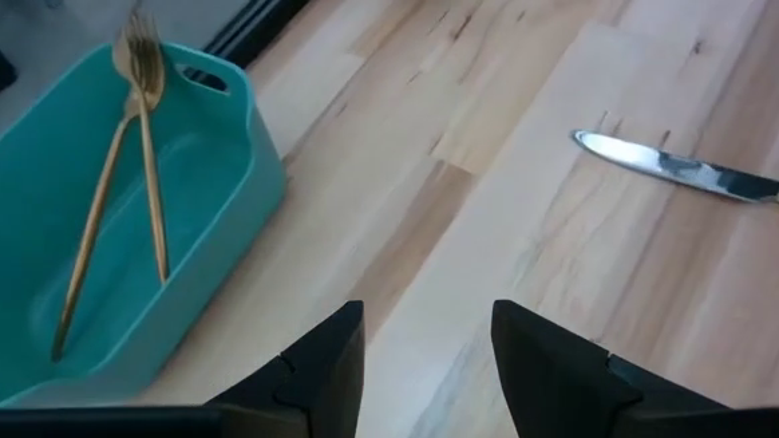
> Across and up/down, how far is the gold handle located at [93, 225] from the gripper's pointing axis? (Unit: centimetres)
left by 19.1 centimetres, down by 2.3 centimetres
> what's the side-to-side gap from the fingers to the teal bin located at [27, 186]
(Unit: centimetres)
left by 23.5 centimetres
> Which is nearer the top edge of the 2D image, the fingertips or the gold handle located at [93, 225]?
the gold handle located at [93, 225]
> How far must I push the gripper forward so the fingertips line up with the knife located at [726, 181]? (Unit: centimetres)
13.3 centimetres
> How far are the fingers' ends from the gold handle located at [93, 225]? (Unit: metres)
0.245 metres
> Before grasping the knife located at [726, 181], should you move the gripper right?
yes
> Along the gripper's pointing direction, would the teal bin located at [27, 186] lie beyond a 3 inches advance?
yes
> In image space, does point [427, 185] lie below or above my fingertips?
above
